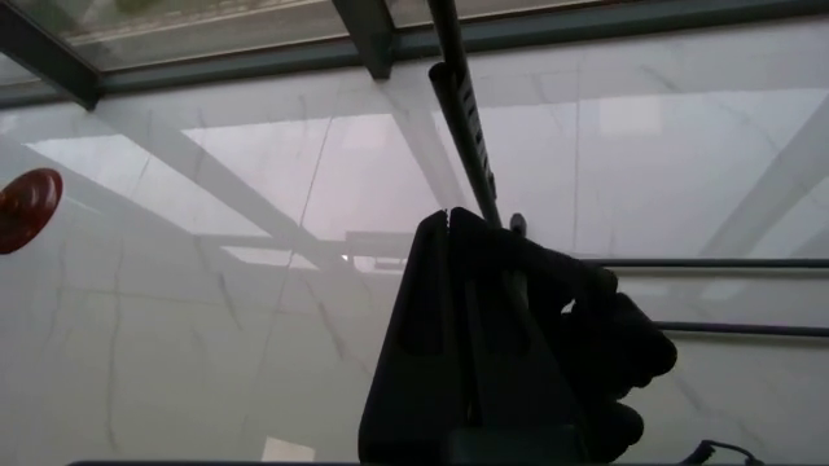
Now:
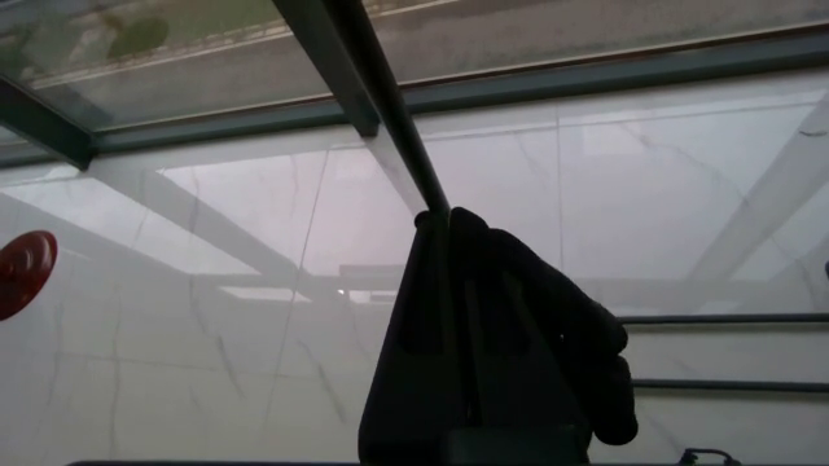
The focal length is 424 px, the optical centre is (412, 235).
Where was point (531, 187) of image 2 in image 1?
[549, 131]
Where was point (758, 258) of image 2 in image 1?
[787, 206]
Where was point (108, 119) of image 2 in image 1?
[116, 58]
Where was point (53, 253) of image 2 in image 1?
[58, 191]
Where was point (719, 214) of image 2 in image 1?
[747, 161]
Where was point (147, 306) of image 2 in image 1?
[149, 243]
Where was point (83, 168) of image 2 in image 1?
[90, 109]
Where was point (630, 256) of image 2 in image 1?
[649, 203]
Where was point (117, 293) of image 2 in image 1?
[120, 231]
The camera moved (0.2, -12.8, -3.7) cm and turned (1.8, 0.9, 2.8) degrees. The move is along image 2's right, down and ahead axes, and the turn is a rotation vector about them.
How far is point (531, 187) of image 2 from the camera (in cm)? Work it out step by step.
In image 1: (549, 131)
Lens distortion: small
Corrected for the turn = (549, 131) rotated by (-1.8, -0.9, -2.8) degrees = (536, 139)
Parallax in y = 139 - 187 = -48 px
Pixels from centre = 139 - 235 = -96 px
Depth = (focal length · move down - pixels from centre · move ahead) / parallax = (424 · (-12.8) - (-96) · (-3.7)) / (-48) = (-5427.2 - 355.2) / (-48) = -5782.4 / (-48) = 120.5 cm
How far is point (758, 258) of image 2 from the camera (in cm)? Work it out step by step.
In image 1: (787, 206)
Lens distortion: small
Corrected for the turn = (787, 206) rotated by (-1.8, -0.9, -2.8) degrees = (773, 202)
Parallax in y = 202 - 258 = -56 px
Pixels from centre = 202 - 235 = -33 px
Depth = (focal length · move down - pixels from centre · move ahead) / parallax = (424 · (-12.8) - (-33) · (-3.7)) / (-56) = (-5427.2 - 122.1) / (-56) = -5549.3 / (-56) = 99.1 cm
